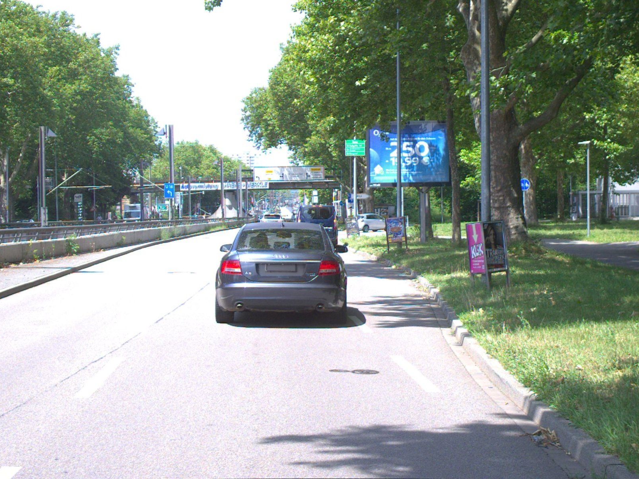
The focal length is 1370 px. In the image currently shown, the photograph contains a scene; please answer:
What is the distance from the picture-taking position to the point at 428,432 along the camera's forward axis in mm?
10002

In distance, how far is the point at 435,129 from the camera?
58849mm

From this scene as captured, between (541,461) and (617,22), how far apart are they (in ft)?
67.9

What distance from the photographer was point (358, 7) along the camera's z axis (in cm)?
5465

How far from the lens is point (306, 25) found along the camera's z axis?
53.2m

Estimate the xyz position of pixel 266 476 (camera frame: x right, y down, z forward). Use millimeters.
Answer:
(-319, 1415, 8216)

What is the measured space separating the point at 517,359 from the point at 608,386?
7.45 ft

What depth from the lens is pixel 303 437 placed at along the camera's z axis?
9690mm

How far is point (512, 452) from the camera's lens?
9044mm

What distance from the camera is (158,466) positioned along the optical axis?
8.57 m

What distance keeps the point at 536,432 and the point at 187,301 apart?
588 inches

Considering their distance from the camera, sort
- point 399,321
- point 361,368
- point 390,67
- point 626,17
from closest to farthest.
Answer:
point 361,368 < point 399,321 < point 626,17 < point 390,67

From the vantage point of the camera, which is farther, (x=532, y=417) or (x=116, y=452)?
(x=532, y=417)

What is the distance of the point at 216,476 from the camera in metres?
8.21

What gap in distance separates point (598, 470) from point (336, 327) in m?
11.2

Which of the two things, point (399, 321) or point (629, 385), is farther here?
point (399, 321)

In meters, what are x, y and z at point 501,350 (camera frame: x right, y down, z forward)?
(1.85, 1.12, 13.93)

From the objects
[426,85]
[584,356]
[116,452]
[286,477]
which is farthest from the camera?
[426,85]

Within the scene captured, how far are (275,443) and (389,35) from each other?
3570cm

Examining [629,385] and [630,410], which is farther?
[629,385]

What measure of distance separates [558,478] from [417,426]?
215 centimetres

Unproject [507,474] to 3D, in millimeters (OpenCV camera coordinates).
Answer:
(1139, 1415, 8298)

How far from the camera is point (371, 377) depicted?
521 inches
